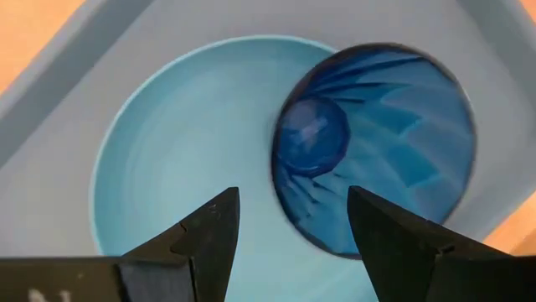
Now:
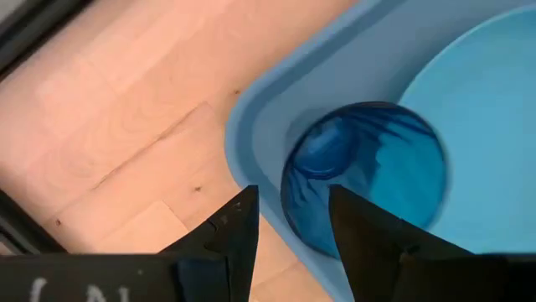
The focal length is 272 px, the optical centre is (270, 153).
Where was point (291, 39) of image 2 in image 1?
out of view
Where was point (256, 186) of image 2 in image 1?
on the gripper
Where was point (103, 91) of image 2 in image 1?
out of view
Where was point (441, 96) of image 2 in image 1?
[172, 153]
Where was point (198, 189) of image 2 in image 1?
out of view
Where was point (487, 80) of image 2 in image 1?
[217, 127]
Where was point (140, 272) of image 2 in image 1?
on the gripper
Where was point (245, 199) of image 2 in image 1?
on the gripper
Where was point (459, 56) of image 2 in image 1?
[167, 111]
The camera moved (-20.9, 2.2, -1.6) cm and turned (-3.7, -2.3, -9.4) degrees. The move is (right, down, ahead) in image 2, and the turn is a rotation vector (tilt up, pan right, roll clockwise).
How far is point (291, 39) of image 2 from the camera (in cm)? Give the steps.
In image 1: out of view, so can't triangulate
Depth: about 22.0 cm
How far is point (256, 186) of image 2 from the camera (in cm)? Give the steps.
In image 1: it moves with the camera, so can't triangulate
Depth: about 10.6 cm
